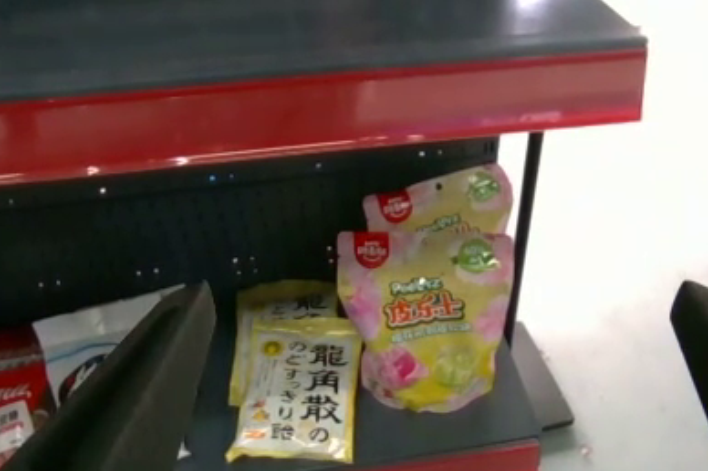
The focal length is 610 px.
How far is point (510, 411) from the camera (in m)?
0.675
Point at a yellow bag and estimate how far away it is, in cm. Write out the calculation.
Location: (296, 413)
Edge pixels: (246, 387), (354, 394)
Apparent size = √((354 - 246)² + (394 - 387)²) = 108 px
True size ≈ 11.8 cm
Depth = focal length · true size / apparent size = 610 · 11.8 / 108 = 66.6 cm
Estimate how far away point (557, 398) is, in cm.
136.8
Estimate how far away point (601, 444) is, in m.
1.308
